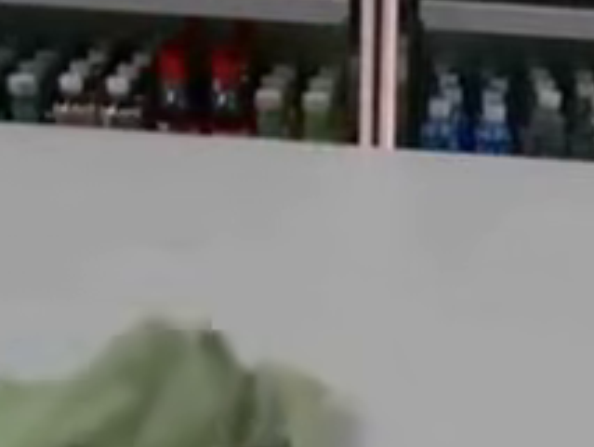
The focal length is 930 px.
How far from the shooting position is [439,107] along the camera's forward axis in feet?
4.573

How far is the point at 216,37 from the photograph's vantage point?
1.562 metres

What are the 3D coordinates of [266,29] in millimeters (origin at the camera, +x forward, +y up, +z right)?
(1581, 311, -40)

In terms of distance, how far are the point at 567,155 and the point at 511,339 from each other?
42.40 inches

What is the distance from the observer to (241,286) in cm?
42.0

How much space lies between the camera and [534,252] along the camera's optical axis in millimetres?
447

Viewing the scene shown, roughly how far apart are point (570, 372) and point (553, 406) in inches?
0.96

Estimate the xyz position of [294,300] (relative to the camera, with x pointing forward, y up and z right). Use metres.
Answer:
(0.408, -0.034, 0.000)

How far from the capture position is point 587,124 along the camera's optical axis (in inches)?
52.63

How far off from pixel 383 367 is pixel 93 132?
30.3 centimetres

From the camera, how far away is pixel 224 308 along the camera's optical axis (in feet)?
1.327

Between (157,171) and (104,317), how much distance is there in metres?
0.158

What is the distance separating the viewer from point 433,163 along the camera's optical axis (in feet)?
1.814

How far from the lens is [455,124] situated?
139.9 cm

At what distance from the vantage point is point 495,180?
531mm

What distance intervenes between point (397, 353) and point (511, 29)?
3.329ft

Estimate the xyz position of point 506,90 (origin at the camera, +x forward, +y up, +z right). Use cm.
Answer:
(145.7, 21.0, 33.2)

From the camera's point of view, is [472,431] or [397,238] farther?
[397,238]

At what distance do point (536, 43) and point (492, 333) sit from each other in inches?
49.40
